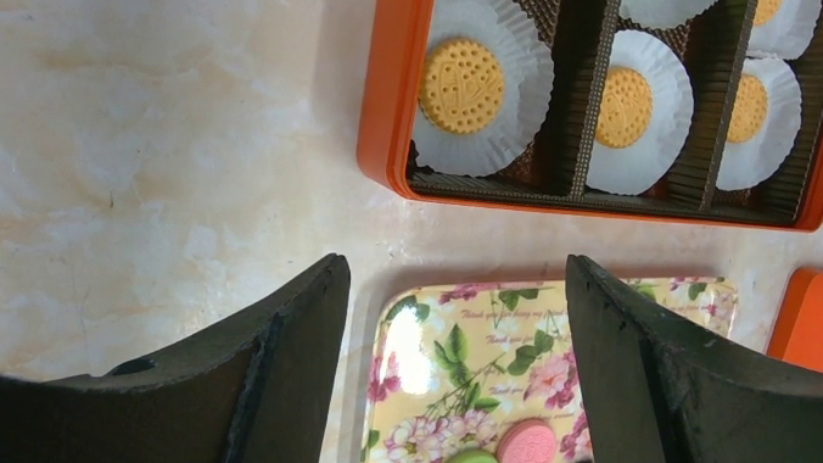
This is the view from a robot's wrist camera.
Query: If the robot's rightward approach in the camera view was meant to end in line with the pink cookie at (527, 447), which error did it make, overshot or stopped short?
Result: stopped short
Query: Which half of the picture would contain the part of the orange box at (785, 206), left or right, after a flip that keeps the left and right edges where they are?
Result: right
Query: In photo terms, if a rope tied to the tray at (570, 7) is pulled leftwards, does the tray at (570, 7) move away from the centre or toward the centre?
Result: toward the centre
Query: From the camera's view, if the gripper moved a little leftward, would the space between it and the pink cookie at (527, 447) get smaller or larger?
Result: larger
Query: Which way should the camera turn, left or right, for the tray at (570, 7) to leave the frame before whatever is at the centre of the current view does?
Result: left
